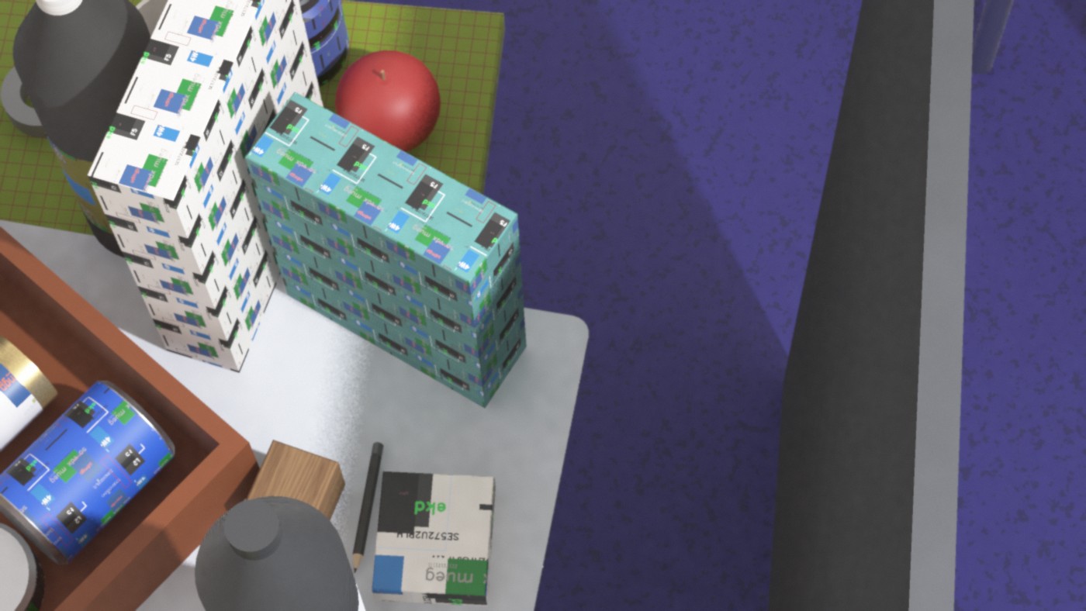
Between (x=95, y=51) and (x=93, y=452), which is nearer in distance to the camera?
(x=95, y=51)

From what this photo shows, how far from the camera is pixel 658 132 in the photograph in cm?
248.4

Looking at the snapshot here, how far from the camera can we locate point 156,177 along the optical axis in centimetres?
135.1

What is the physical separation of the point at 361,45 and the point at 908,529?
797 millimetres

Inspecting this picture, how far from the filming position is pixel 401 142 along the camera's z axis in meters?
1.625

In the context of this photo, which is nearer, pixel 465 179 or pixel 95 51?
pixel 95 51

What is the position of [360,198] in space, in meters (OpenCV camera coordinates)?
(-0.115, -0.068, 1.411)

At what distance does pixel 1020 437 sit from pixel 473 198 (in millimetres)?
1087

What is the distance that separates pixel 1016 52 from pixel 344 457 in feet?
4.010

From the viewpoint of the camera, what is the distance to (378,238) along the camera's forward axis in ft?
4.631

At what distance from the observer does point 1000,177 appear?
2.452 m

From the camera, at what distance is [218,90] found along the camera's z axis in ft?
4.510

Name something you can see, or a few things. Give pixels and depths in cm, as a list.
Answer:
- bottle (274, 560): 124.4 cm
- can (83, 471): 149.3 cm

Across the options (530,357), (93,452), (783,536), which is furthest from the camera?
(783,536)

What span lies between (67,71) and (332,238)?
0.199 m

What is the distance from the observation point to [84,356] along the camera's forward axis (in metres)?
1.603

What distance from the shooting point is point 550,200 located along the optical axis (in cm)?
245.3

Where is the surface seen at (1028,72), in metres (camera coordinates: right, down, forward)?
(0.543, -0.260, 2.505)
